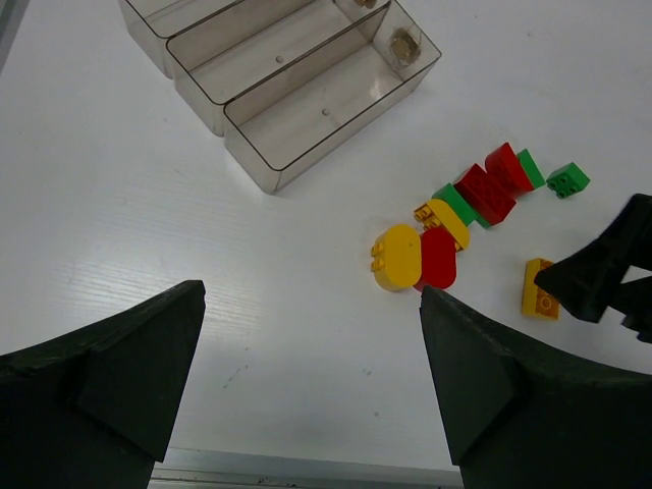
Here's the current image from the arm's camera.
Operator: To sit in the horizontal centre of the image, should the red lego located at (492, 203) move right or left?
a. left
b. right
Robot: a
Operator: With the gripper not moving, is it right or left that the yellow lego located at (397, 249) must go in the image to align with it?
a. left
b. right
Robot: a
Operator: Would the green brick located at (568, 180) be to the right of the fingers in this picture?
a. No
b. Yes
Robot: b
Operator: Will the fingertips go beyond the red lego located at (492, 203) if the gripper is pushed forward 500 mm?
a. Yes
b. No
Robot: a
